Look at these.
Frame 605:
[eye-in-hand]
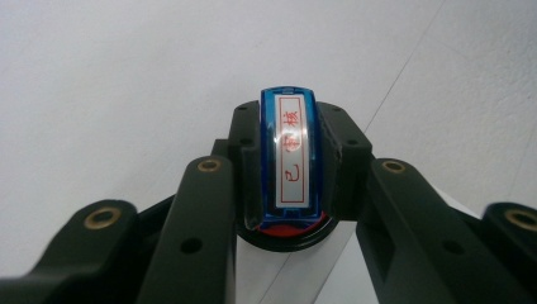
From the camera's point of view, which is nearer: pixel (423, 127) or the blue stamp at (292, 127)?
the blue stamp at (292, 127)
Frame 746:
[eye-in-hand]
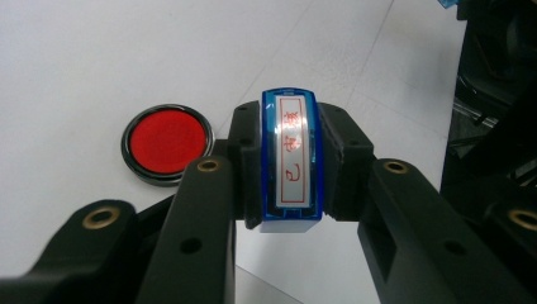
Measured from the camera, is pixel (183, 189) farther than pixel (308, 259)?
no
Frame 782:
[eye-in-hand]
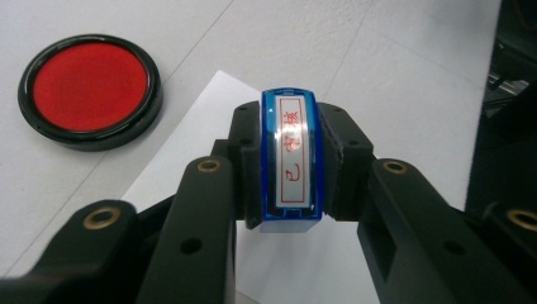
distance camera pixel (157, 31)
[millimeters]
180 millimeters
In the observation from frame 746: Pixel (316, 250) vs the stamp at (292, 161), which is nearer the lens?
the stamp at (292, 161)
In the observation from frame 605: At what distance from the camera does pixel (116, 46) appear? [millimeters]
168 millimeters
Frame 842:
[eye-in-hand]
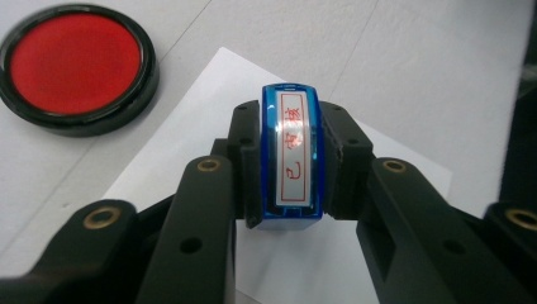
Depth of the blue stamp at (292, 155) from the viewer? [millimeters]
85 millimeters
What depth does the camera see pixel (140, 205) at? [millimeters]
124 millimeters
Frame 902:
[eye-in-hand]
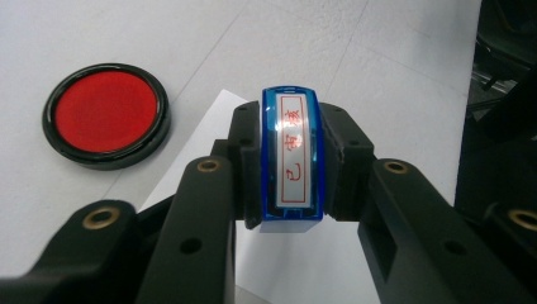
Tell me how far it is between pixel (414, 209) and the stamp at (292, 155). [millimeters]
37 millimeters
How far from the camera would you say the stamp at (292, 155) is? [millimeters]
86 millimeters
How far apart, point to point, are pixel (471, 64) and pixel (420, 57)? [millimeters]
51 millimeters
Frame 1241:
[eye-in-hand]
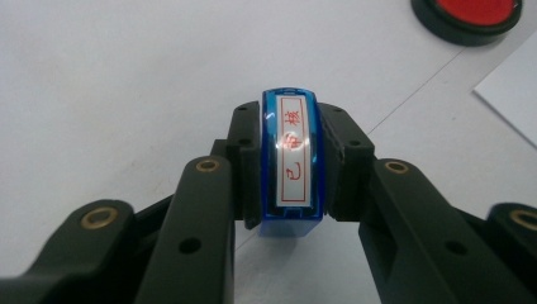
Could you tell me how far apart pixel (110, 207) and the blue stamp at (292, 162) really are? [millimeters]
52 millimeters
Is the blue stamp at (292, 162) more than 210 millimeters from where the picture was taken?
no
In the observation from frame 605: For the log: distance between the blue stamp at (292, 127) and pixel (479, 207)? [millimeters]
141 millimeters
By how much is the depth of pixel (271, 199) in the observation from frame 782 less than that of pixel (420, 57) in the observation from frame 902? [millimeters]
146 millimeters
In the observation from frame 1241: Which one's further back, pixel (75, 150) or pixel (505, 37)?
pixel (505, 37)
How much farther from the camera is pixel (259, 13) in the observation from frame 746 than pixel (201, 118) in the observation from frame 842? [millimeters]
176 millimeters
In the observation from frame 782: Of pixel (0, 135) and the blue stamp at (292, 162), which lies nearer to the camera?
the blue stamp at (292, 162)
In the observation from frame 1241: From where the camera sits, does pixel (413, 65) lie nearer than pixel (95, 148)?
no
